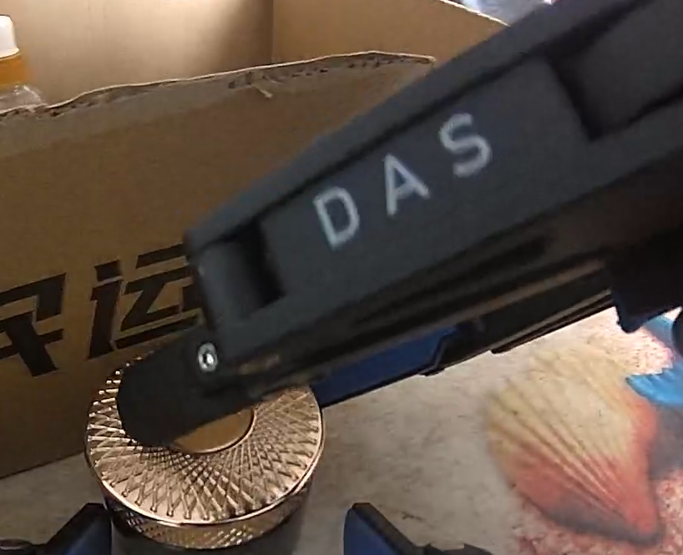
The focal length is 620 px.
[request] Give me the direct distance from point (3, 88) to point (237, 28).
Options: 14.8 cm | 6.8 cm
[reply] 14.8 cm
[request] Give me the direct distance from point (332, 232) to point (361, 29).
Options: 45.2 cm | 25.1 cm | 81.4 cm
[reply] 25.1 cm
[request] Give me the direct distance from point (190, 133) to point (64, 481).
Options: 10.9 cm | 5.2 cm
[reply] 10.9 cm
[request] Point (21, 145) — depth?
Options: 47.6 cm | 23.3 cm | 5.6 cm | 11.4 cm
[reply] 11.4 cm
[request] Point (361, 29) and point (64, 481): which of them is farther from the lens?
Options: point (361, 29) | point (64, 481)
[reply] point (361, 29)
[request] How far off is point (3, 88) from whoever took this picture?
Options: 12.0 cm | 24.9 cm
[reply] 24.9 cm
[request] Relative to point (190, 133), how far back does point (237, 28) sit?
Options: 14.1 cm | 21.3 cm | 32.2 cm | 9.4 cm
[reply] 21.3 cm
